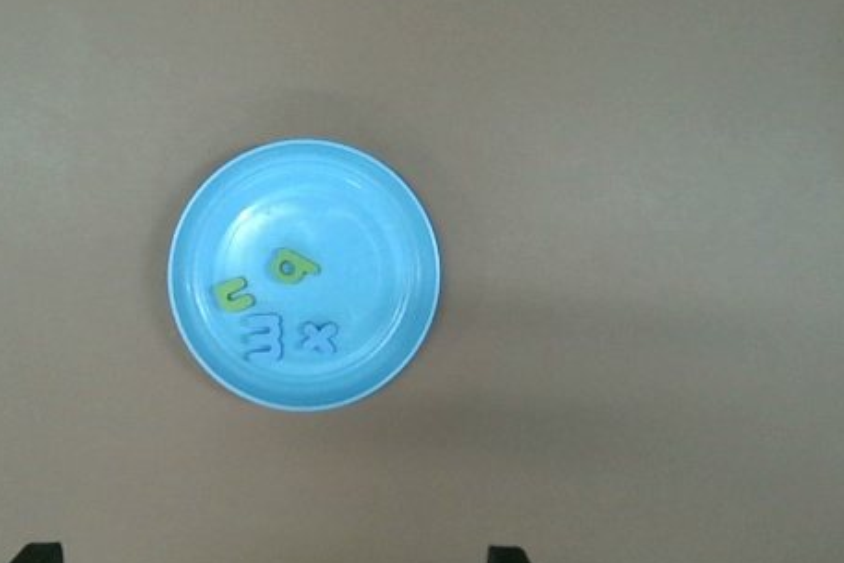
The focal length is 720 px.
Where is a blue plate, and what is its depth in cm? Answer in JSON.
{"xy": [303, 275], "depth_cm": 54.3}
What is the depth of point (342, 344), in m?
0.55
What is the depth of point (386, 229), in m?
0.54
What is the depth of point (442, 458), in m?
0.58
